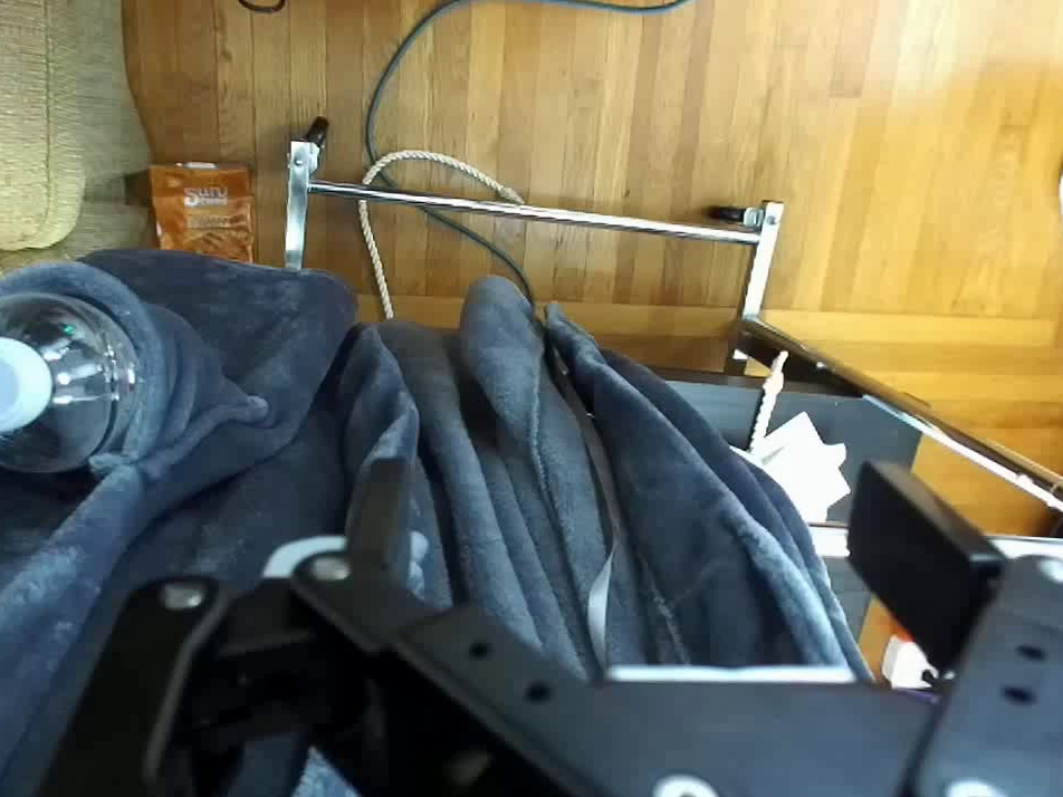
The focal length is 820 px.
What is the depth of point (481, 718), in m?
0.080
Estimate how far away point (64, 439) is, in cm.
28.2
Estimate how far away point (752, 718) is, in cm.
8.9
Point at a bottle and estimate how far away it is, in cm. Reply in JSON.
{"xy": [32, 381], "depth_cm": 25.2}
